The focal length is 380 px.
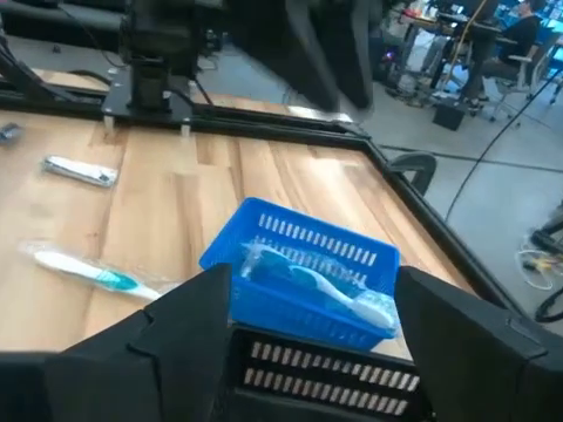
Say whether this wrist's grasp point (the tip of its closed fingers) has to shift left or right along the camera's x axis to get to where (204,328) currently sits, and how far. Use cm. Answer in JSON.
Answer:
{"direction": "left", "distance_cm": 2.8}

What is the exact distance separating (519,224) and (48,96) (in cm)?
269.6

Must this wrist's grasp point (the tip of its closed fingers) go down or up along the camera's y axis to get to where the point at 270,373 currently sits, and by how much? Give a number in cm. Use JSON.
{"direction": "down", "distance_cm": 9.2}

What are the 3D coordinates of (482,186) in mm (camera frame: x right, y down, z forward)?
(1510, -180, 2831)

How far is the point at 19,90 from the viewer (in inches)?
20.19

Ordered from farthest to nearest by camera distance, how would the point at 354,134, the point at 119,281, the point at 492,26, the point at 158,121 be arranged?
the point at 492,26 > the point at 354,134 > the point at 158,121 > the point at 119,281

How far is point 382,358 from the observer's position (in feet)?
0.824

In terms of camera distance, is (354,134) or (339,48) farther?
(354,134)

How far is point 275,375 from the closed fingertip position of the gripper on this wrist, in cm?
17.8

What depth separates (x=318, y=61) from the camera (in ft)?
0.683

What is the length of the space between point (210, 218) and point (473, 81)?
4229 millimetres

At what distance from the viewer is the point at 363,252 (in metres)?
0.361

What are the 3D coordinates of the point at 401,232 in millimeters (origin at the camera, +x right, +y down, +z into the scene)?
(154, 28, 486)

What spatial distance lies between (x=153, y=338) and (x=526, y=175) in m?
3.849

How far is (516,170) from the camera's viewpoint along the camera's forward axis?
3.282 metres

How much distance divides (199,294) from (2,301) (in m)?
0.279

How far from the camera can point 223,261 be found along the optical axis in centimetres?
31.4

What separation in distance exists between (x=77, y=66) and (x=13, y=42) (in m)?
0.122

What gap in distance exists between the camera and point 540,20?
3.870m

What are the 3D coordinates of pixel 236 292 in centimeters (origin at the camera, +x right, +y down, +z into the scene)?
(-3.4, 6.1, 28.5)

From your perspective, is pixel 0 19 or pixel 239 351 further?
pixel 0 19

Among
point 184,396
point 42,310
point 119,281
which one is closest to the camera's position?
point 184,396

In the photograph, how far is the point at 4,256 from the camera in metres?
0.315

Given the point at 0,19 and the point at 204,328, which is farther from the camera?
the point at 0,19

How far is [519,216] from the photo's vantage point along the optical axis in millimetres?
2549

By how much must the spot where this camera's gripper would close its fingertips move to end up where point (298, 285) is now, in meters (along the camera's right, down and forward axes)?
(0.003, 0.043, 0.210)

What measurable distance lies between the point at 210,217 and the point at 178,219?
3.5cm
